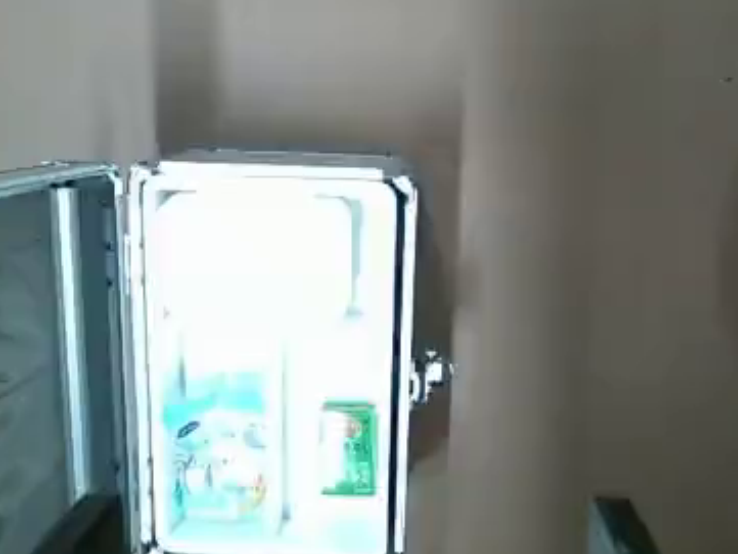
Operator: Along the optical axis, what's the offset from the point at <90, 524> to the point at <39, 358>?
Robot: 11.9 inches
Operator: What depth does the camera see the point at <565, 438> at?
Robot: 23.4 inches
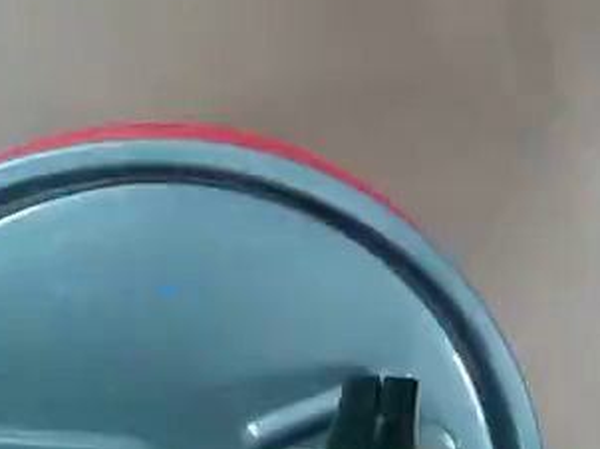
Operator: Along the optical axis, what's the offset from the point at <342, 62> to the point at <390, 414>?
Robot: -9.2 inches
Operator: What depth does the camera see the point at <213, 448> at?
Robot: 6.8 inches
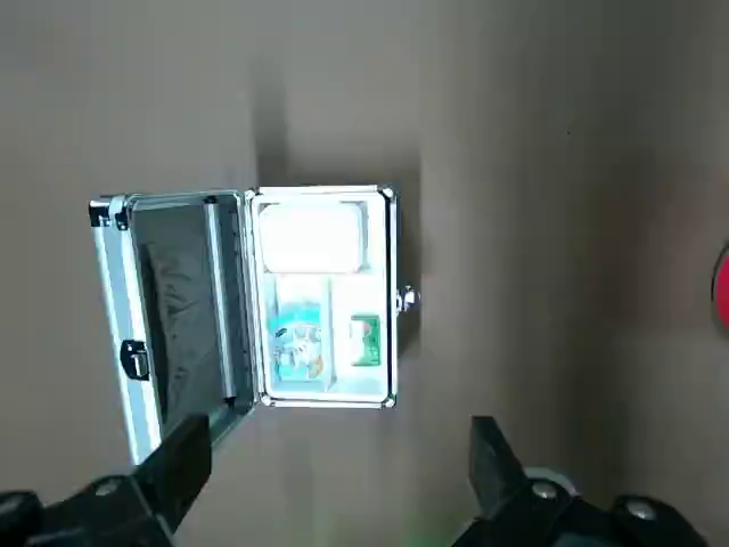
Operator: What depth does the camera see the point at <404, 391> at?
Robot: 25.0 inches
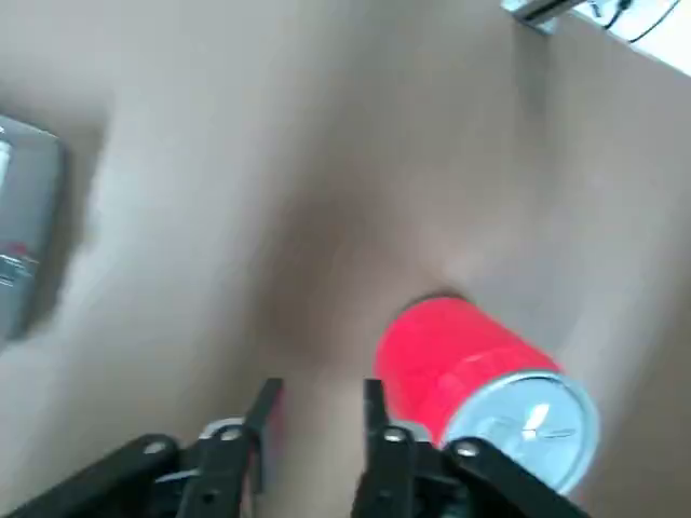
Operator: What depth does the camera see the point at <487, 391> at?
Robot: 15.7 inches
